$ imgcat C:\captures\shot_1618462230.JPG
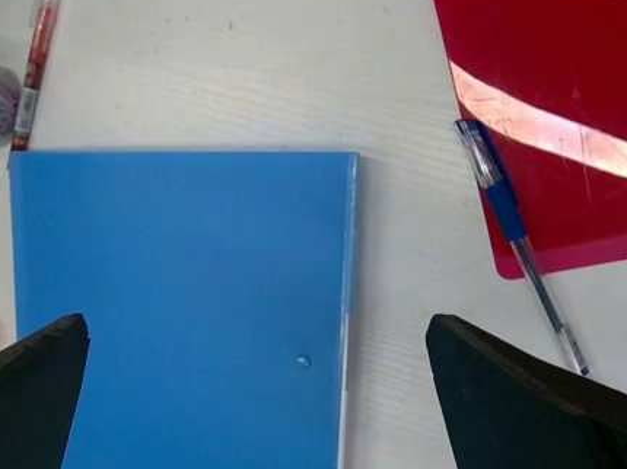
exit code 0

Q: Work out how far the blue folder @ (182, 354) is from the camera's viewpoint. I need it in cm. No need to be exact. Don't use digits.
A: thirty-five centimetres
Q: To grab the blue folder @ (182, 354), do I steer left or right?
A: left
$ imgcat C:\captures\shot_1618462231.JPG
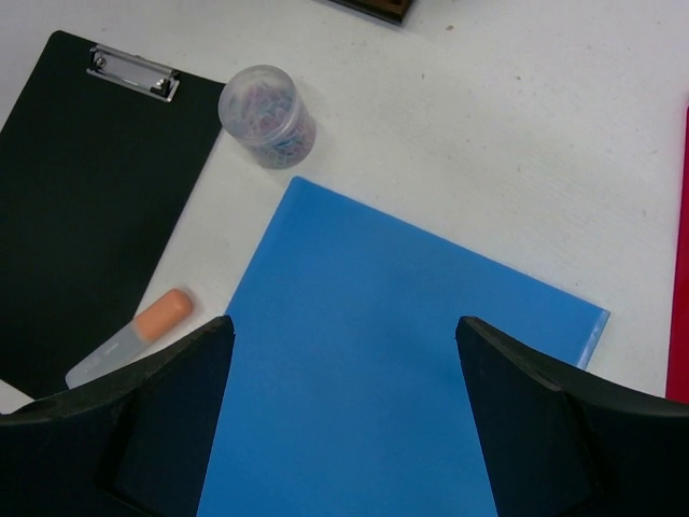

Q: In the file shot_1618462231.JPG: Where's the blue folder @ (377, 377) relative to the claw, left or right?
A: right
